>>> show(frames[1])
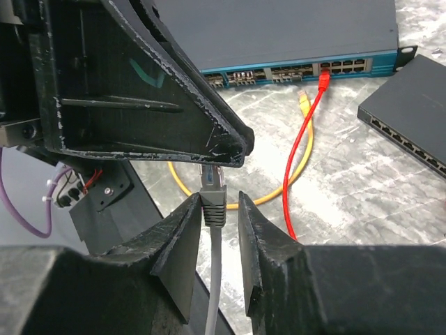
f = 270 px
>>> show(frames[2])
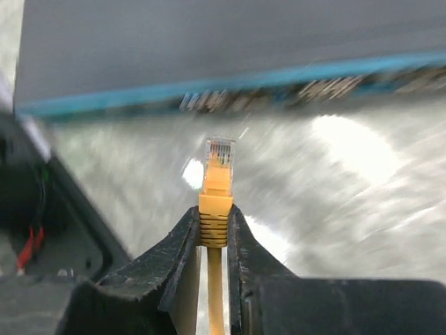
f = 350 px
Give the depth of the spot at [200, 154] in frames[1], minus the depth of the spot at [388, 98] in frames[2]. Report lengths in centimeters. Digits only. -9.6
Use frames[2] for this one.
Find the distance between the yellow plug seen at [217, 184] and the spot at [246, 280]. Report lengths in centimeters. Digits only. 6.3
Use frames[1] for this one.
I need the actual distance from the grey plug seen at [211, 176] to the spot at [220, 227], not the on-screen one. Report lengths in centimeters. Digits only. 3.0
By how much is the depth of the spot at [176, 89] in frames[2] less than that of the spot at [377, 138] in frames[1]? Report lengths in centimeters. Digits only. 10.1
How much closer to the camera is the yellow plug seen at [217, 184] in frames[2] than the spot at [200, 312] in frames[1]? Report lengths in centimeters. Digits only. 18.3
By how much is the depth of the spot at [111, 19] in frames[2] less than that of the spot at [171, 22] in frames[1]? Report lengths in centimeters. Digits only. 23.3
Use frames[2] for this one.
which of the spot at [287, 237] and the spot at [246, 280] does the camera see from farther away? spot at [287, 237]
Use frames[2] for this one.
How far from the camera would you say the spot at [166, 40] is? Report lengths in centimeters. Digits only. 24.0
